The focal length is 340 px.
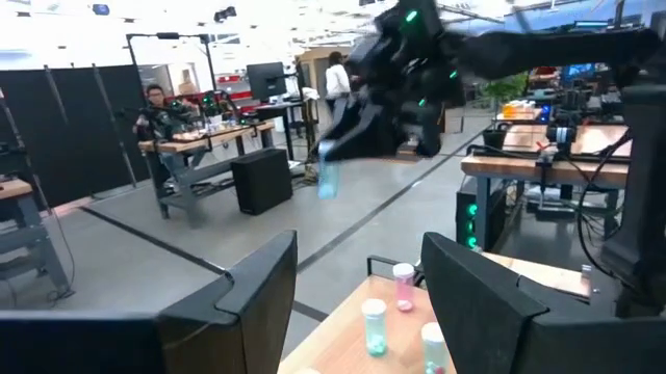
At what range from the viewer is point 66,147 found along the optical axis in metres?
3.774

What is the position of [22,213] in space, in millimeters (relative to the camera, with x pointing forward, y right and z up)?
(2231, -2092, -159)

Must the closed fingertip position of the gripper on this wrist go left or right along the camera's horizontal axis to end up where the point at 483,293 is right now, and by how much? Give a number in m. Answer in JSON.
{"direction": "right", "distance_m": 0.022}

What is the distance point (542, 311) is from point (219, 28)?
18.320 ft

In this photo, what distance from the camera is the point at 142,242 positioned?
119.96 inches

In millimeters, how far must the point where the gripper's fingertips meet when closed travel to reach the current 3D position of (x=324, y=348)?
342

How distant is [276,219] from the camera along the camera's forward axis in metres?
3.270

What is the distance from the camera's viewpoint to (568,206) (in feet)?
7.588

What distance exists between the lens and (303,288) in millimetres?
2183

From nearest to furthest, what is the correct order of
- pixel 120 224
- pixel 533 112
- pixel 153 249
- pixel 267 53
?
pixel 533 112, pixel 153 249, pixel 120 224, pixel 267 53

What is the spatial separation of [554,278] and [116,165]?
481.7 centimetres

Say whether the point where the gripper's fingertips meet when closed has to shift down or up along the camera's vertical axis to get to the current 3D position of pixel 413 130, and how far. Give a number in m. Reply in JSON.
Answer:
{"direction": "up", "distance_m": 0.086}

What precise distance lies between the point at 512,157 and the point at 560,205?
1.046 metres

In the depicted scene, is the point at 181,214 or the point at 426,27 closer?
the point at 426,27

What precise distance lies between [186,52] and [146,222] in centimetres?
210.0

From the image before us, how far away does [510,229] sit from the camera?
2300mm

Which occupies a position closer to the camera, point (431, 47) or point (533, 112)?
point (431, 47)

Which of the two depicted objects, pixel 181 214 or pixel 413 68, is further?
pixel 181 214

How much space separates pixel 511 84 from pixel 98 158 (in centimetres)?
445.3

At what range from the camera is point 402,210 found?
10.348 ft

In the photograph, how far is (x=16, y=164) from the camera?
2.537 m

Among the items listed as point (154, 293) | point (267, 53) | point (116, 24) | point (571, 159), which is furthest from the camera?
point (267, 53)

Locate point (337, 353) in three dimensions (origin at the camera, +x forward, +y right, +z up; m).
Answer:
(0.394, 0.003, -0.193)

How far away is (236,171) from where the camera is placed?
3.375 meters

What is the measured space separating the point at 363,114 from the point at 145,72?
424.6 cm

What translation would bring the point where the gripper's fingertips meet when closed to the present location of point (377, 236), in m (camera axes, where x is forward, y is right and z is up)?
(2.630, 0.331, -0.359)

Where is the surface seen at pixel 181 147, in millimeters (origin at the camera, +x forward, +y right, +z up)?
(3101, -1417, 395)
